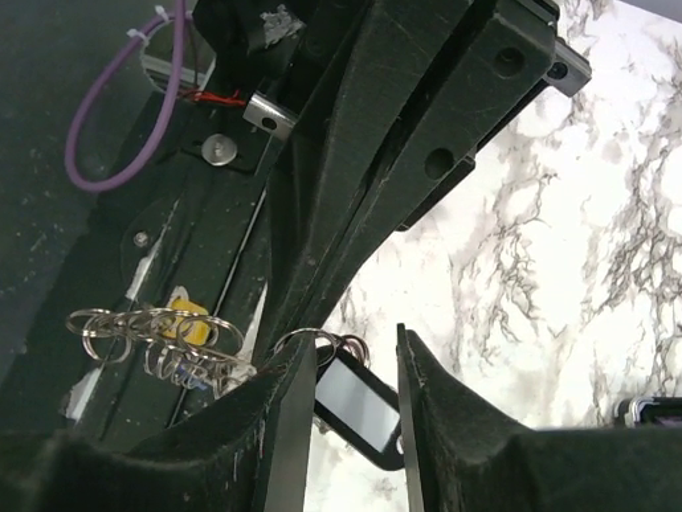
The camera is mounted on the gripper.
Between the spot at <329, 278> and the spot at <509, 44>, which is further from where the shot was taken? the spot at <329, 278>
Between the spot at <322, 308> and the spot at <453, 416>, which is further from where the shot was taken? the spot at <322, 308>
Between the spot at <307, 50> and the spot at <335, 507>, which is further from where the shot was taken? the spot at <335, 507>
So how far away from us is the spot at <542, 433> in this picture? approximately 3.3 cm
